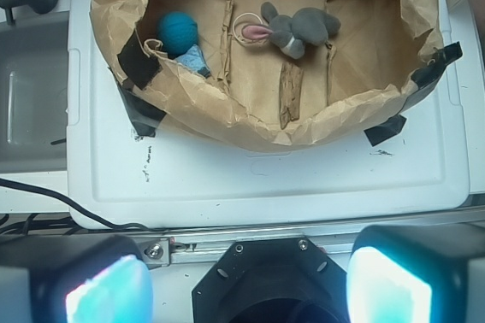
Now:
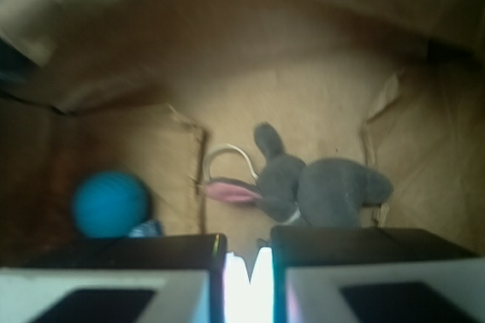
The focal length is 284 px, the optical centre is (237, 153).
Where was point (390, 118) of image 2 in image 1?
[339, 3]
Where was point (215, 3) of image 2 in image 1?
out of view
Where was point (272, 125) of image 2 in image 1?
[273, 4]
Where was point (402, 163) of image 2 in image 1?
[344, 29]
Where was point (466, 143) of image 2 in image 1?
[378, 21]
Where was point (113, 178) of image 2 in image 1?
[181, 15]
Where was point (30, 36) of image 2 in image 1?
out of view
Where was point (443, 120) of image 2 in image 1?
[367, 9]
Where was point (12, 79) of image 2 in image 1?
out of view
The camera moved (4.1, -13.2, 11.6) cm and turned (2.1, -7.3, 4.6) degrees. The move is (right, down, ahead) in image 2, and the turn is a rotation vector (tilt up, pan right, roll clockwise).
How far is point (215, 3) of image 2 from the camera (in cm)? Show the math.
Match in image 1: out of view, so can't triangulate
Estimated depth ≈ 14.1 cm
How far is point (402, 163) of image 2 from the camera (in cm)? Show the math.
Match in image 1: (344, 29)
Lens distortion: small
Without the rotation = (344, 29) rotated by (-2.1, 7.3, -4.6) degrees = (375, 25)
Disparity in y = 25 - 163 = -138 px
Pixels from centre = 25 - 153 = -128 px
Depth = (focal length · move down - pixels from centre · move ahead) / disparity = (284 · (-13.2) - (-128) · 11.6) / (-138) = (-3748.8 - (-1484.8)) / (-138) = -2264 / (-138) = 16.4 cm
